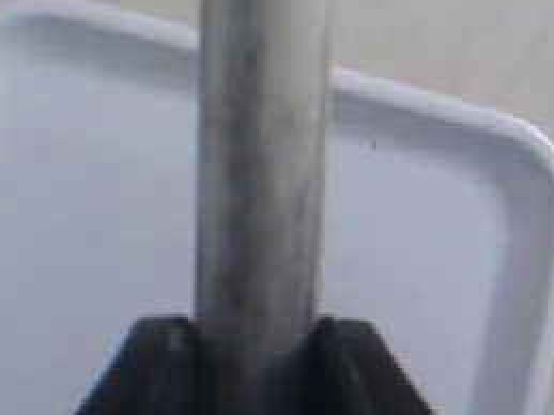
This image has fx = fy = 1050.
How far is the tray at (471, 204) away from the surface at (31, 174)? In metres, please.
I get 0.137 m.
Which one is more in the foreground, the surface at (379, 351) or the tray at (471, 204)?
The surface at (379, 351) sits closer.
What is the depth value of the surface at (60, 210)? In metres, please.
0.314 m, roughly.
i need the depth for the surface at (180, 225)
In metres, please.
About 0.319 m.
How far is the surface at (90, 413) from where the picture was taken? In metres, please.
It's about 0.094 m away.
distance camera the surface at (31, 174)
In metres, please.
0.312 m from the camera.
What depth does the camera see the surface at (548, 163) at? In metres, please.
Roughly 0.332 m.
